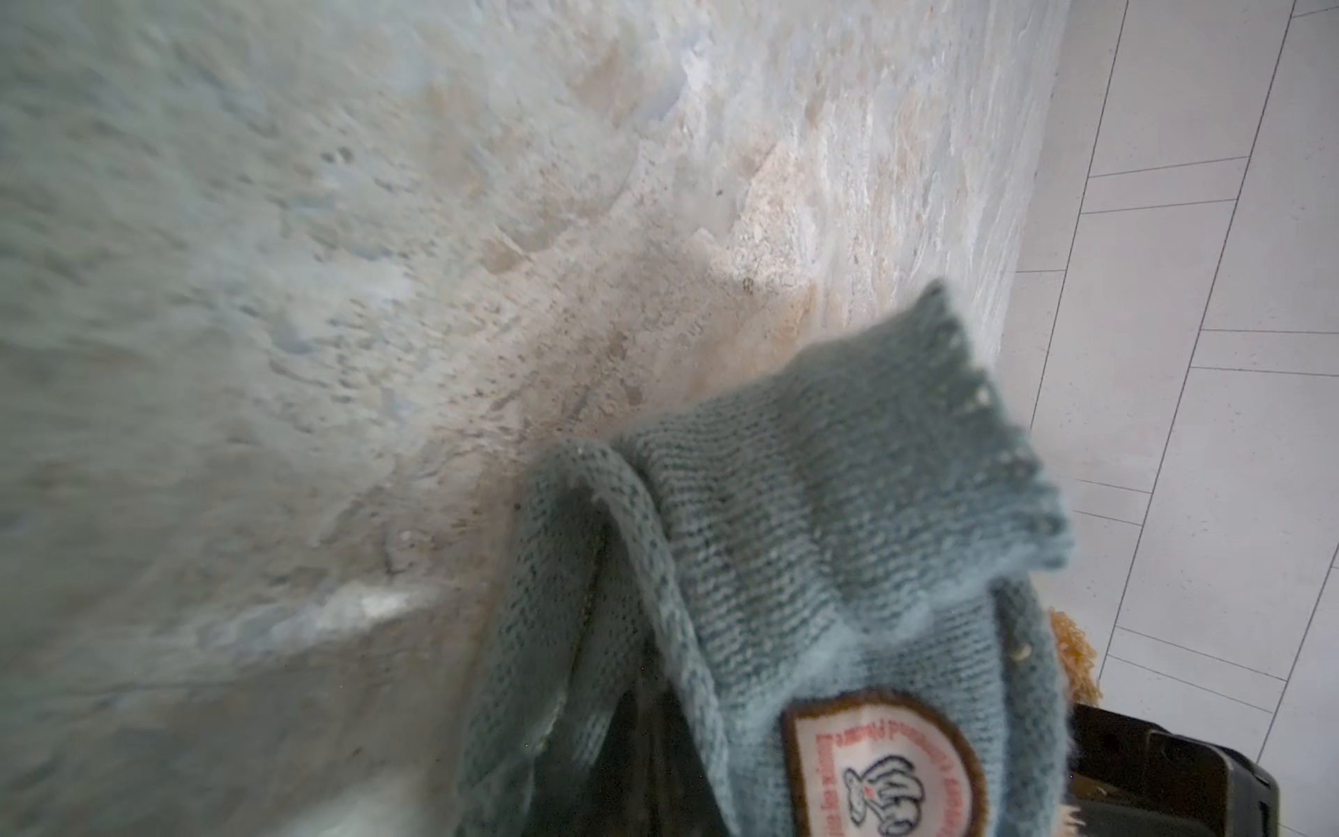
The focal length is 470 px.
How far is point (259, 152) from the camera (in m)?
0.061
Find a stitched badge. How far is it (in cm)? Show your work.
Location: (881, 759)
Edge pixels: (787, 763), (979, 763)
Size in the image = 979 − 787 = 192 px
Actual size ≈ 3.5 cm
Depth = focal length × actual size ÷ size in the image = 470 × 3.5 ÷ 192 = 8.6 cm
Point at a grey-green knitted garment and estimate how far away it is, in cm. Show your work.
Location: (778, 556)
Edge pixels: (515, 559), (1063, 561)
Size in the image = √((1063 − 515)² + (561 − 559)²) = 548 px
Actual size ≈ 9.8 cm
Depth = focal length × actual size ÷ size in the image = 470 × 9.8 ÷ 548 = 8.4 cm
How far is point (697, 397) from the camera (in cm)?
14.1
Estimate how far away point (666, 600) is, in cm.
7.7
